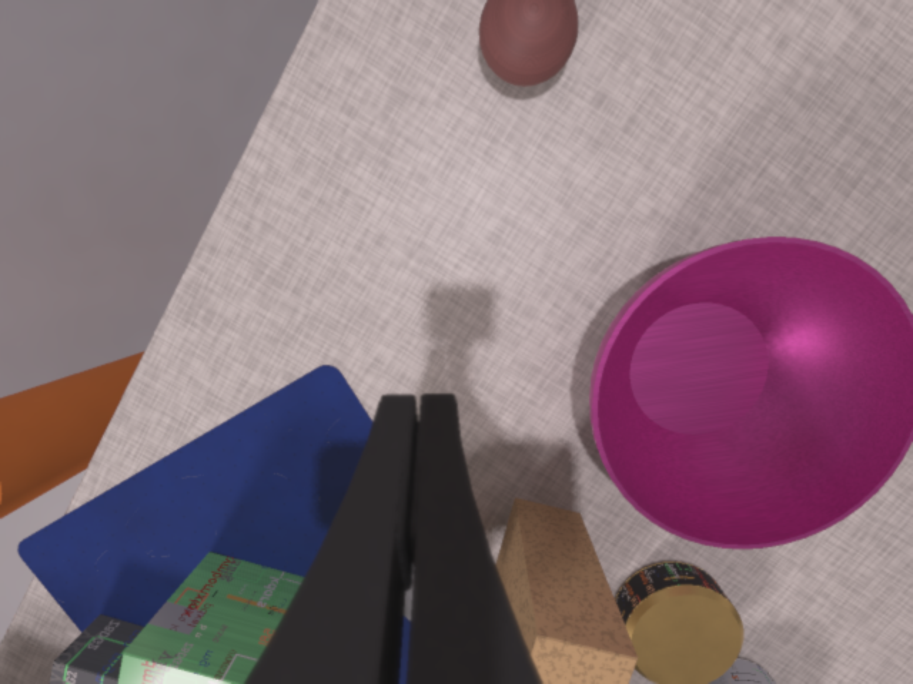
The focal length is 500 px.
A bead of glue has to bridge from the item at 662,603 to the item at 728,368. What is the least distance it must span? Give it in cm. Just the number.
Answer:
7
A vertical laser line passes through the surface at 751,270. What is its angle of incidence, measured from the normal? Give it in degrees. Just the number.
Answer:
56
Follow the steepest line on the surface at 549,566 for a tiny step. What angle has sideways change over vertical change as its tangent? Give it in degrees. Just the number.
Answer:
0
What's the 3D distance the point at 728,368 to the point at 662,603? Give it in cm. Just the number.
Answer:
17
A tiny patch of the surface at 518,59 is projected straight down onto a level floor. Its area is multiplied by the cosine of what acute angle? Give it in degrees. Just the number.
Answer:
51
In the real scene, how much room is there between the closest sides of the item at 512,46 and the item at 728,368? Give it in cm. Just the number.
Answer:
13
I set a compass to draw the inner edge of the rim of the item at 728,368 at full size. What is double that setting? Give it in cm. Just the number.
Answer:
18
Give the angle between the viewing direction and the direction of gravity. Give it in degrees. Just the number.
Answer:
11
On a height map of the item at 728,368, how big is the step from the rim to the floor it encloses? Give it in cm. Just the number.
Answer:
7
